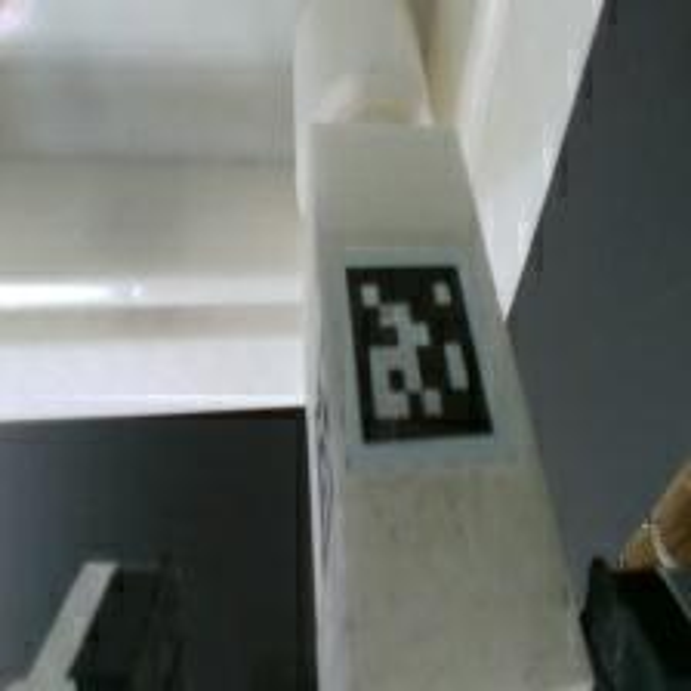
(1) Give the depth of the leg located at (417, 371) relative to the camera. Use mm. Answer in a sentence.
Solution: The leg located at (417, 371) sits 81 mm from the camera.
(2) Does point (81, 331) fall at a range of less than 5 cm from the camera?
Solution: No.
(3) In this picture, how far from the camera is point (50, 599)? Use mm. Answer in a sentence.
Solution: Point (50, 599) sits 266 mm from the camera.
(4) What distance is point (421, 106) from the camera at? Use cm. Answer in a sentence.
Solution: The range from the camera to point (421, 106) is 11.5 cm.
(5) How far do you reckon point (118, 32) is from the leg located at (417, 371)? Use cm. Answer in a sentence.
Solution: Measured in 3D, the distance from point (118, 32) to the leg located at (417, 371) is 9.4 cm.
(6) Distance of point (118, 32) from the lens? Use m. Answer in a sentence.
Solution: Point (118, 32) has a depth from the camera of 0.123 m.
